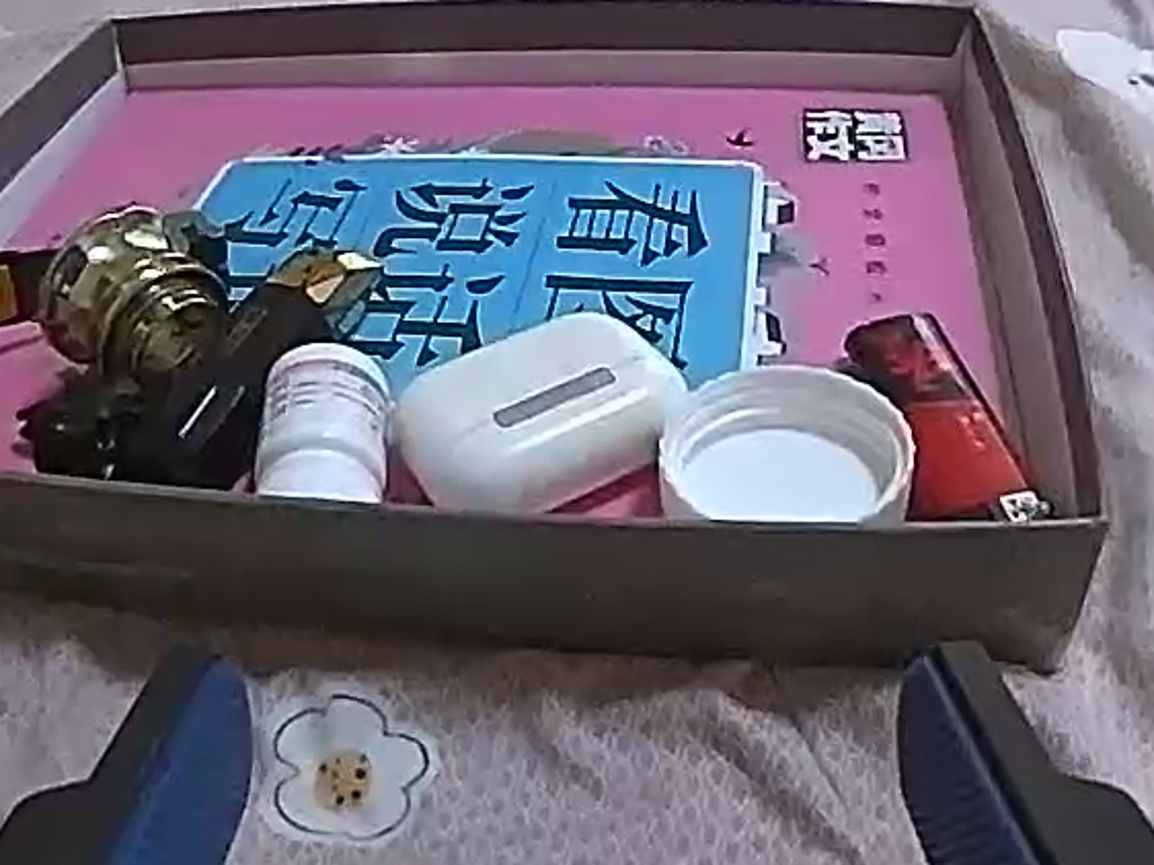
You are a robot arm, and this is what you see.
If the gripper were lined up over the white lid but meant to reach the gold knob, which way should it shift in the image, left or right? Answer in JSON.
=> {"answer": "left"}
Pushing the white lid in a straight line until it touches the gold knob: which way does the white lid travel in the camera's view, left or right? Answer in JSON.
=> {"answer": "left"}
